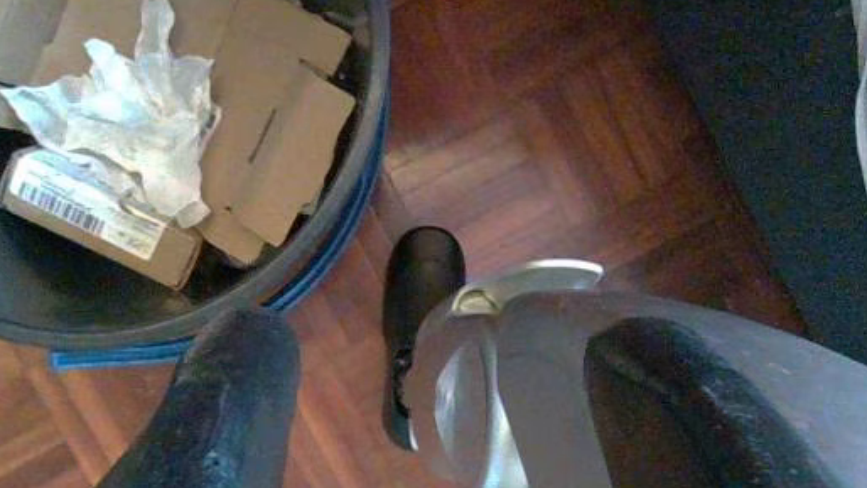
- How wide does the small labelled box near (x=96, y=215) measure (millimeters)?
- It measures about 37 mm.
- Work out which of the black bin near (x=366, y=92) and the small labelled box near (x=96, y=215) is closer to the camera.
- The closer one is the black bin.
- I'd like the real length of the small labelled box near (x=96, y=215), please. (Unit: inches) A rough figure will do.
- 5 in end to end.
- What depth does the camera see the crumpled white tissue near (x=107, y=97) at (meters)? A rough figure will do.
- 0.44 m, roughly.
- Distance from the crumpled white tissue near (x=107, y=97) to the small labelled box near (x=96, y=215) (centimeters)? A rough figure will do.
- ~8 cm
